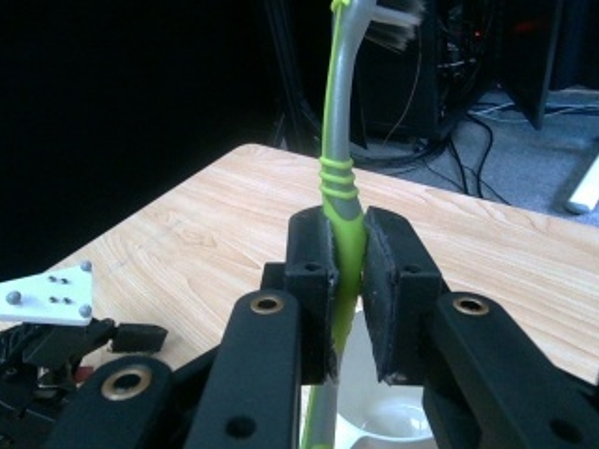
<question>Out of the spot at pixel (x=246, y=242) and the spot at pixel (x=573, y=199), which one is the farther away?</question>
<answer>spot at pixel (x=573, y=199)</answer>
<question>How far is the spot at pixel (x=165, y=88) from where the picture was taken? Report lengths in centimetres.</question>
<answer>124.1</answer>
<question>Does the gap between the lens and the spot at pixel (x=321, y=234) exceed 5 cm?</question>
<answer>yep</answer>
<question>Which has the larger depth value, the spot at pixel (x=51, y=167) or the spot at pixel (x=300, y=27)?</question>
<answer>spot at pixel (x=300, y=27)</answer>
